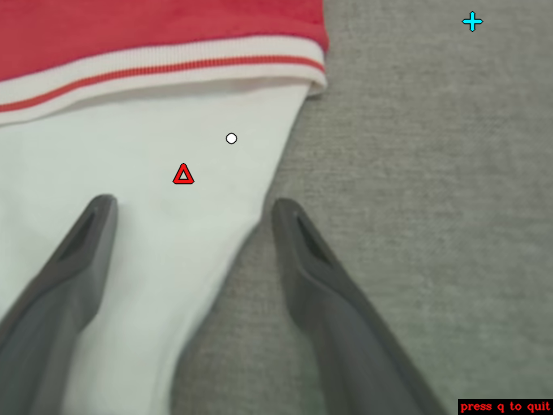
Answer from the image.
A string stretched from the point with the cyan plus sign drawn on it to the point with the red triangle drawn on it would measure 104 mm.
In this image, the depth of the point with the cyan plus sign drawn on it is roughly 135 mm.
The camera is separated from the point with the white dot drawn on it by 112 mm.
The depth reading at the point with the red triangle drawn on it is 106 mm.
